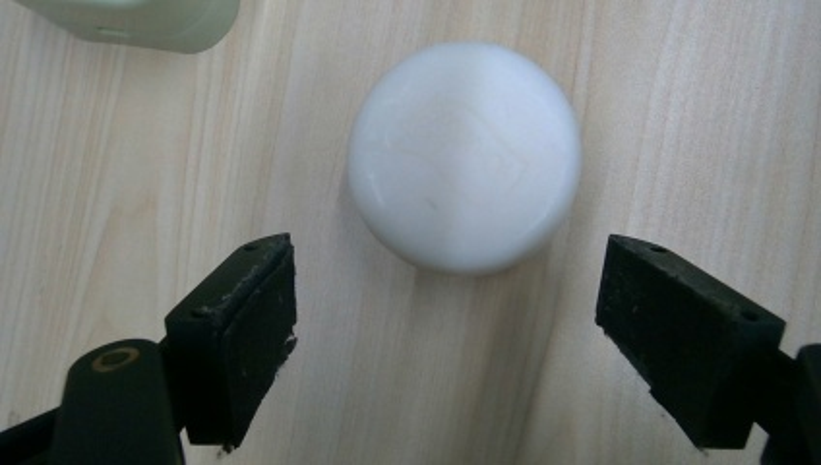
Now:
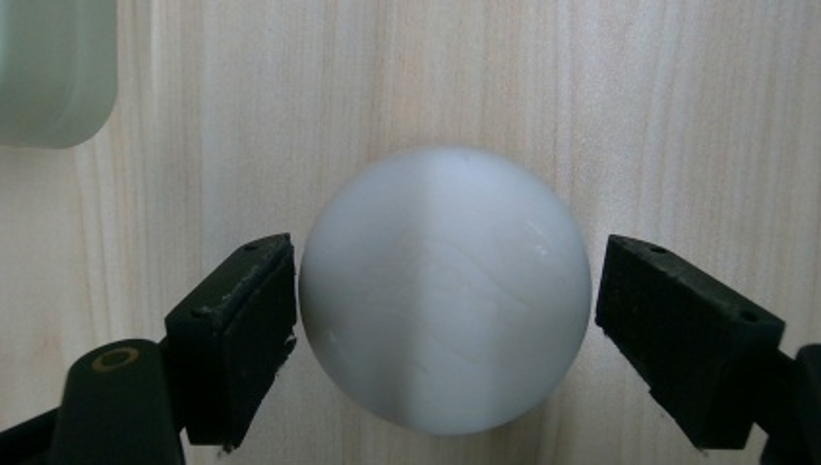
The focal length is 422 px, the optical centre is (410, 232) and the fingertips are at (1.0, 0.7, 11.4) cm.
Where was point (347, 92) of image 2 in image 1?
[410, 25]
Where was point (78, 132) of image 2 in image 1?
[205, 39]
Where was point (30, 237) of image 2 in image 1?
[152, 118]
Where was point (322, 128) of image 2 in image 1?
[385, 52]
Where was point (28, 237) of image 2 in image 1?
[151, 118]
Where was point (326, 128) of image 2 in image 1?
[388, 53]
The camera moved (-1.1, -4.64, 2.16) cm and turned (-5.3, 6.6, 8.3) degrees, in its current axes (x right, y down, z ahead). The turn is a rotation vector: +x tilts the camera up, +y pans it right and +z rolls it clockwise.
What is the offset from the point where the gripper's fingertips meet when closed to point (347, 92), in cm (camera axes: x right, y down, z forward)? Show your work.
Same point in image 1: (410, 25)
Lens distortion: small
Without the rotation = (410, 25) rotated by (5.3, -6.6, -8.3) degrees = (325, -22)
Shift in y = -22 − 92 = -114 px
Pixels from centre = -22 − 232 = -254 px
Depth = (focal length × move down − pixels from centre × move ahead) / shift = (422 × (-4.64) − (-254) × 2.16) / (-114) = (-1958.08 − (-548.64)) / (-114) = -1409.44 / (-114) = 12.4 cm
Right of the camera = (x − centre x) × depth / focal length = (347 − 410) × 12.4 / 422 = -1.9 cm
Down from the camera = (y − centre y) × depth / focal length = (92 − 232) × 12.4 / 422 = -4.1 cm
From the fingertips = (right, down, depth) − fingertips = (-1.9, -4.1, 12.4) − (1.0, 0.7, 11.4) = (-2.9, -4.8, 1.0) cm
Between the fingers? no
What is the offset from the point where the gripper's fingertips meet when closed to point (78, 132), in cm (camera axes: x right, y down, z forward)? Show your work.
Same point in image 1: (205, 39)
Lens distortion: small
Without the rotation = (205, 39) rotated by (5.3, -6.6, -8.3) degrees = (97, 13)
Shift in y = 13 − 132 = -119 px
Pixels from centre = 13 − 232 = -219 px
Depth = (focal length × move down − pixels from centre × move ahead) / shift = (422 × (-4.64) − (-219) × 2.16) / (-119) = (-1958.08 − (-473.04)) / (-119) = -1485.04 / (-119) = 12.5 cm
Right of the camera ≈ -10.0 cm
Down from the camera ≈ -3.0 cm
From the fingertips = (right, down, depth) − fingertips = (-10.0, -3.0, 12.5) − (1.0, 0.7, 11.4) = (-11.0, -3.7, 1.1) cm
Between the fingers? no
